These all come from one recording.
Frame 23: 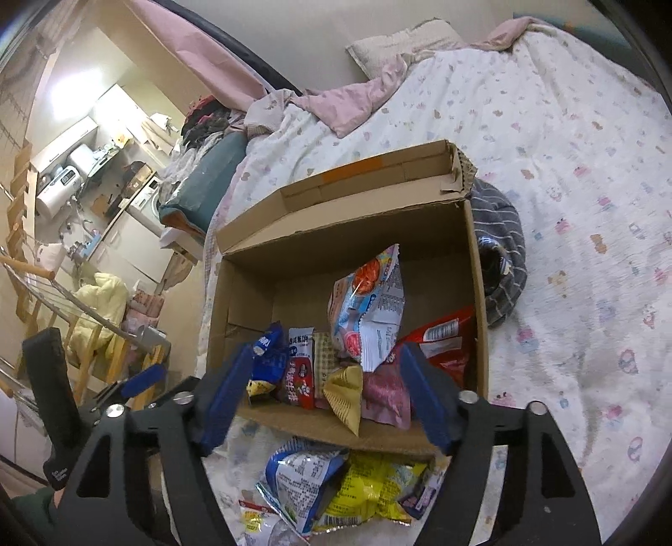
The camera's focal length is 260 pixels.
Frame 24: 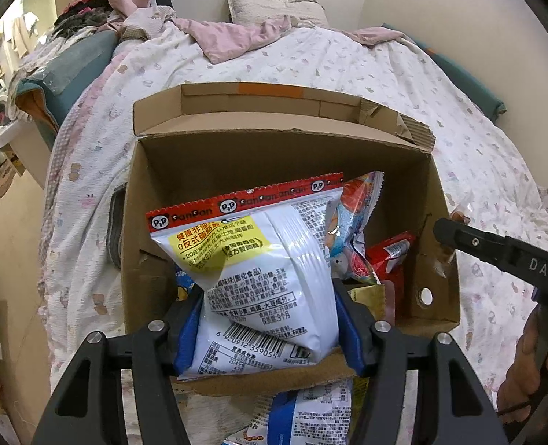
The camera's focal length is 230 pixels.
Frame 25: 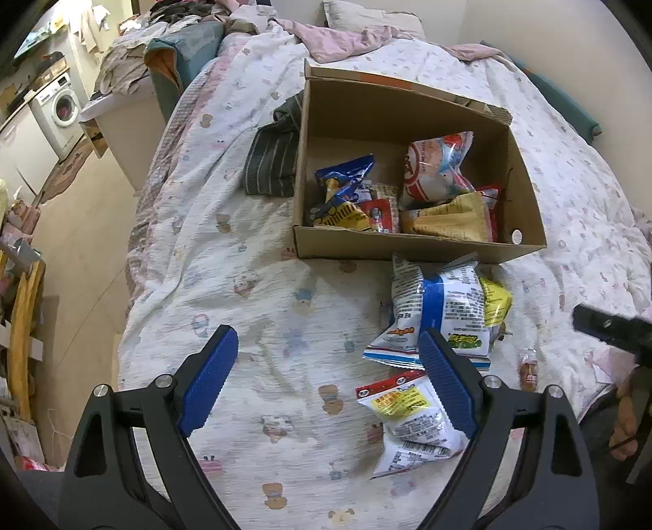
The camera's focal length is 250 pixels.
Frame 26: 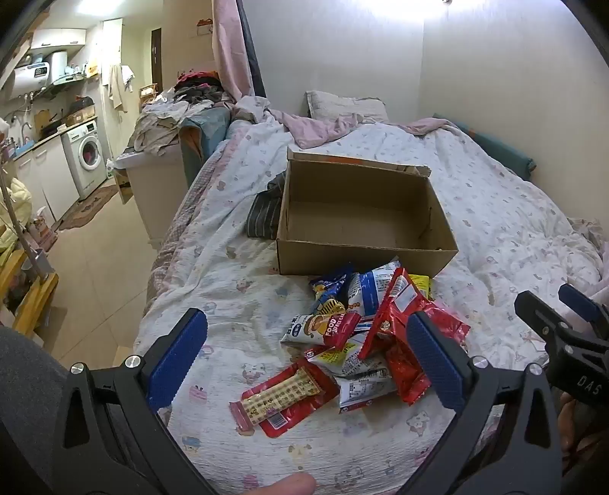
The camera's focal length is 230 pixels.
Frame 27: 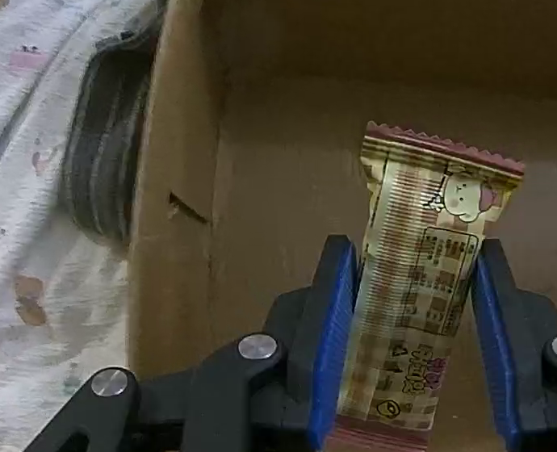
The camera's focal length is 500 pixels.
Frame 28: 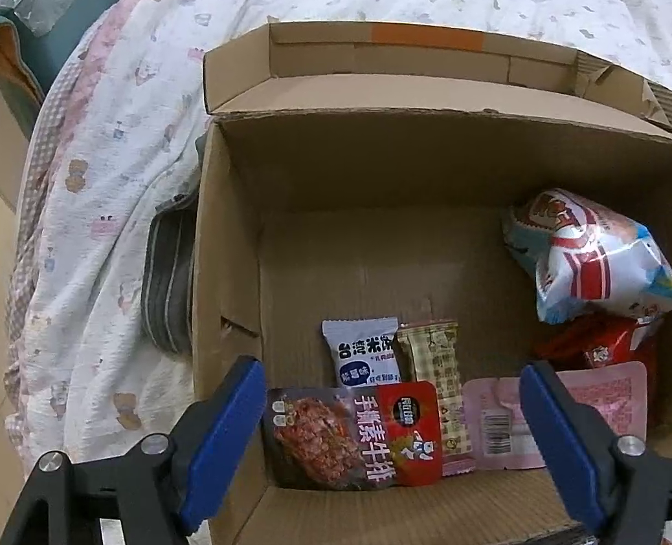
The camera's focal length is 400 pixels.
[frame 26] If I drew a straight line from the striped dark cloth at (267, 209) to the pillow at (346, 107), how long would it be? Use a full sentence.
Taking depth into account, the striped dark cloth at (267, 209) and the pillow at (346, 107) are 1.439 metres apart.
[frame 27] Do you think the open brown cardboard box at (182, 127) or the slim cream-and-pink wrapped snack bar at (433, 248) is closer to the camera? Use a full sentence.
Comparing how far the open brown cardboard box at (182, 127) and the slim cream-and-pink wrapped snack bar at (433, 248) are from the camera, the nearer is the slim cream-and-pink wrapped snack bar.
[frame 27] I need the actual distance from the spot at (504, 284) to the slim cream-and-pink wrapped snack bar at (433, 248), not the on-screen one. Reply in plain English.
Straight-line distance, the spot at (504, 284) to the slim cream-and-pink wrapped snack bar at (433, 248): 0.020 metres.
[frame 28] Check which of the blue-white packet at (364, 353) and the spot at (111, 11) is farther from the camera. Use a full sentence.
As for the blue-white packet at (364, 353) and the spot at (111, 11), the farther away is the spot at (111, 11).
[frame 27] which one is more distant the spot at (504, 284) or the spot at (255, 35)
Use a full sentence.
Looking at the spot at (504, 284) and the spot at (255, 35), the one further back is the spot at (255, 35).
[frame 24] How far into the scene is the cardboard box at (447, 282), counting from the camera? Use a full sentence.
The cardboard box at (447, 282) appears at a camera distance of 0.172 metres.
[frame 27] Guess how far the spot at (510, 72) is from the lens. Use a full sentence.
Seen from the camera, the spot at (510, 72) lies at a depth of 0.216 metres.
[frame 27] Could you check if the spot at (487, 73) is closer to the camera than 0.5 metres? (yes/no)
yes
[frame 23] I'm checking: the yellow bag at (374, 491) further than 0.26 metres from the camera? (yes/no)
no
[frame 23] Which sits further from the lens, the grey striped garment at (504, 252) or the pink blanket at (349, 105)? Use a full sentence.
Of the pink blanket at (349, 105) and the grey striped garment at (504, 252), the camera is farther from the pink blanket.
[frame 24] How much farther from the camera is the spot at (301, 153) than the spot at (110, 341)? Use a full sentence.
Taking the spot at (110, 341) as the reference, the spot at (301, 153) is farther away by 0.129 metres.
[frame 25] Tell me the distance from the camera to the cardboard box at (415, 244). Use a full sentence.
The camera depth at the cardboard box at (415, 244) is 0.207 metres.
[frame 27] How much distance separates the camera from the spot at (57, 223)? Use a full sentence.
The distance between the lens and the spot at (57, 223) is 0.257 metres.
